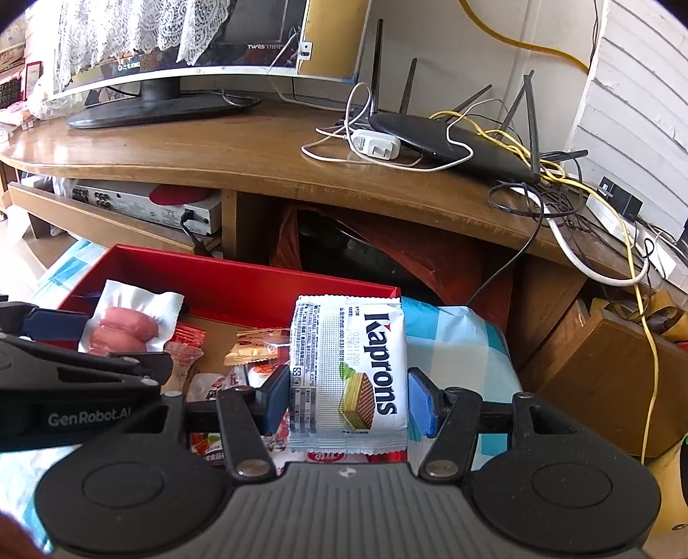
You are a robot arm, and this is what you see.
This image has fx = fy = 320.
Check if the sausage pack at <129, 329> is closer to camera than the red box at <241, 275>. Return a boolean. true
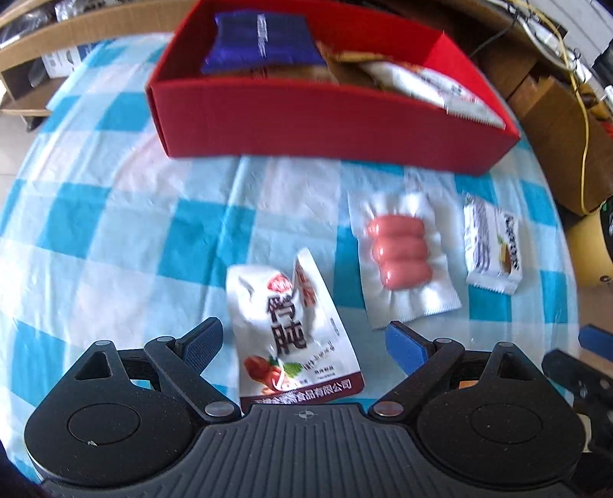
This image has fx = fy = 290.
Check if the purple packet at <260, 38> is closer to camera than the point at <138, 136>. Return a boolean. true
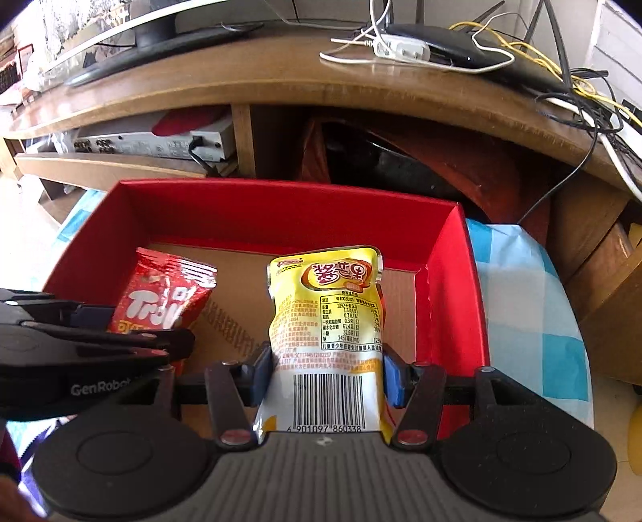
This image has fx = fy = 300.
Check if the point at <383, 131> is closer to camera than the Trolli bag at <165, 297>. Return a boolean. false
